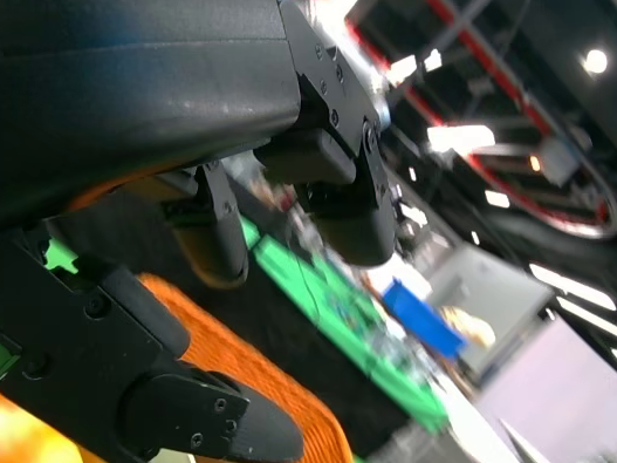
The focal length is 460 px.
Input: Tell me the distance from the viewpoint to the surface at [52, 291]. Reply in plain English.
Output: I'd estimate 3.7 in.
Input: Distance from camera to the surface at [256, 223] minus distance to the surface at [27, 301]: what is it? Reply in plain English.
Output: Approximately 40.4 in.
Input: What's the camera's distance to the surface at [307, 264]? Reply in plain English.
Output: Its depth is about 50.0 in.
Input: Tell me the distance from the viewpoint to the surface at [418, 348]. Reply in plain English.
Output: Approximately 48.9 in.
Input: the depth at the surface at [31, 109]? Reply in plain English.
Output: About 2.5 in from the camera.
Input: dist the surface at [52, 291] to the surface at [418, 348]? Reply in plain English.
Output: I'd say 48.9 in.
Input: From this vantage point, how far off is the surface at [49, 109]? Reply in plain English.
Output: Roughly 2.6 in.
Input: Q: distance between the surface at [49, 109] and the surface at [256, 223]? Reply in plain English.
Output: roughly 41.6 in
